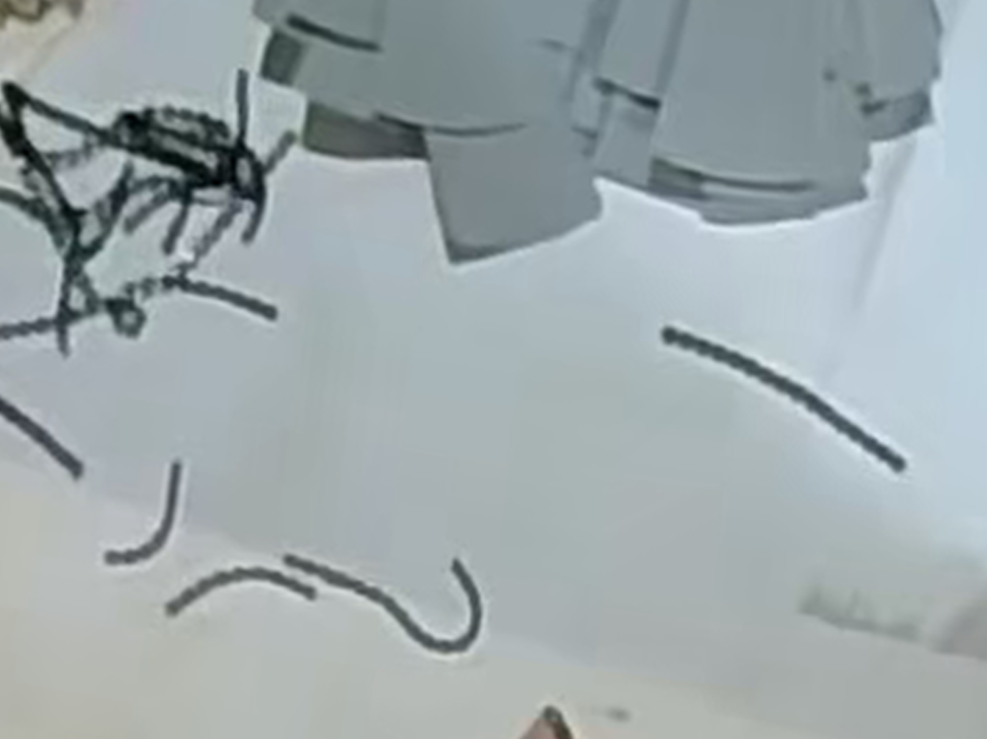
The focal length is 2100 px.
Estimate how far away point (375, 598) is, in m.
0.645
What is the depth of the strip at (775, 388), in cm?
66.0
